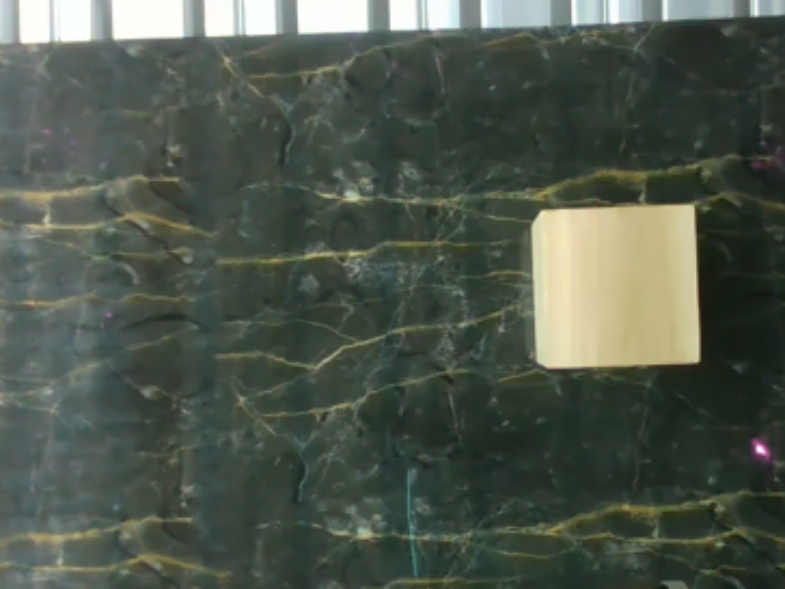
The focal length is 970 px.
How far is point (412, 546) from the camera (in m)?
0.424
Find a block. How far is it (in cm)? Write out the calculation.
Pixel: (615, 255)
Opposite edges: (612, 208), (617, 366)
Size in pixels = √((617 - 612)² + (366 - 208)²) = 158 px
Physical size ≈ 6.0 cm
Depth = focal length × physical size / size in pixels = 970 × 6.0 / 158 = 36.8 cm
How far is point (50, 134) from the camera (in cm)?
42.2
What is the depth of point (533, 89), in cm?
42.7
